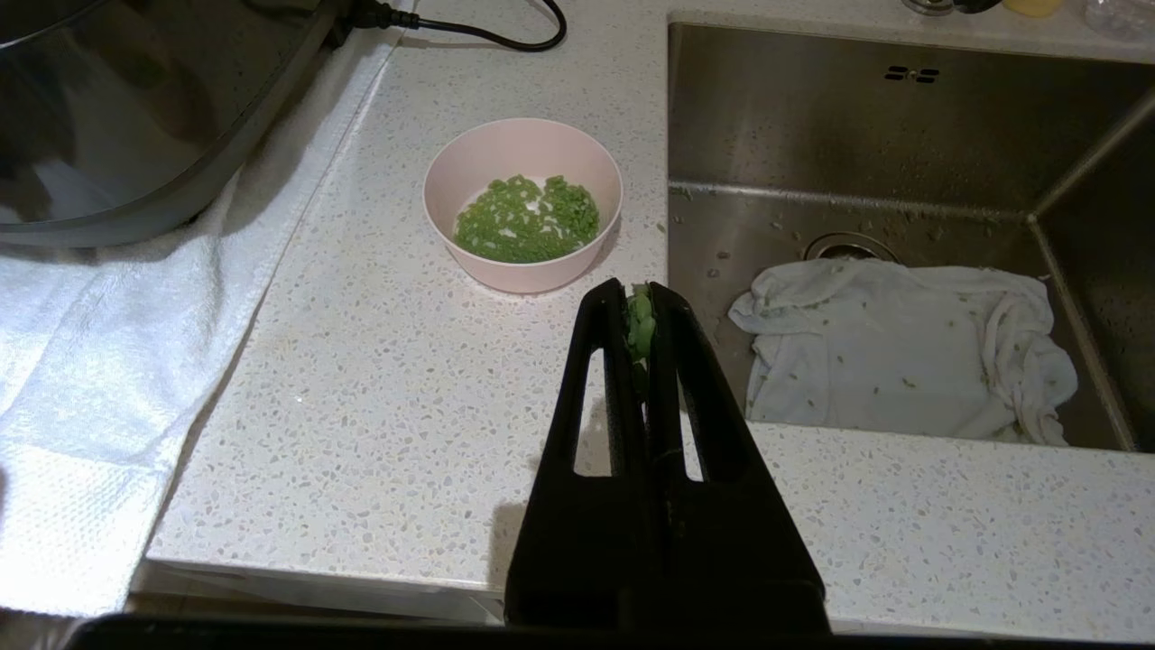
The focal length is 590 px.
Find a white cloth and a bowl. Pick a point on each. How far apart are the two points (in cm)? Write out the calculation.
White cloth: pixel (908, 350), depth ≈ 55.5 cm
Bowl: pixel (531, 147), depth ≈ 38.0 cm
Gap across the image ≈ 37.0 cm
Depth gap = 55.5 - 38.0 = 17.5 cm
Straight-line distance = sqrt(gap across the image^2 + depth gap^2) = sqrt(37.0^2 + 17.5^2) = 40.9 cm
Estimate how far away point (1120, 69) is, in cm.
52.5
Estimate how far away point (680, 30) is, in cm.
52.2
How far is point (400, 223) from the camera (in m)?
0.375
